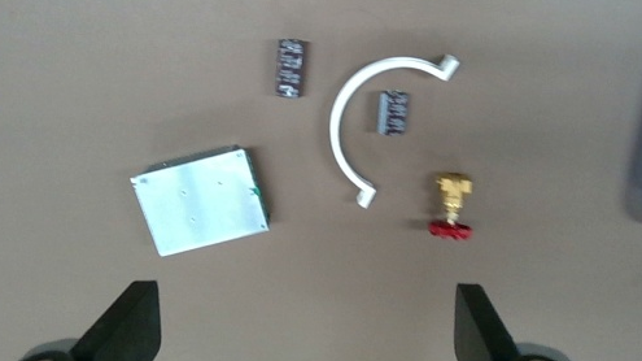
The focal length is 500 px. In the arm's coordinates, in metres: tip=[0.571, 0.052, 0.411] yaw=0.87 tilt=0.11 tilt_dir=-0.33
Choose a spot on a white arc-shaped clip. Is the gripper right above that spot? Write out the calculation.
White arc-shaped clip: pixel (336, 124)
Spot straight below the gripper: (314, 104)
Offset right in the image ≈ 0.025 m
Offset up in the image ≈ -0.021 m
Image right, in the arm's axes = (cos(yaw), sin(yaw)) = (cos(0.87), sin(0.87)) = (0.645, 0.764)
Image up, in the arm's axes = (-sin(yaw), cos(yaw)) = (-0.764, 0.645)
Move = offset right * image right + offset up * image up = 0.025 * (0.645, 0.764) + (-0.021) * (-0.764, 0.645) = (0.032, 0.006) m
New position = tip + move = (0.571, 0.052) + (0.032, 0.006) = (0.603, 0.058) m
Distance to move = sqrt(0.032^2 + 0.006^2) = 0.033 m
Lined up (within 0.02 m)? 0.033 >= 0.02, so no
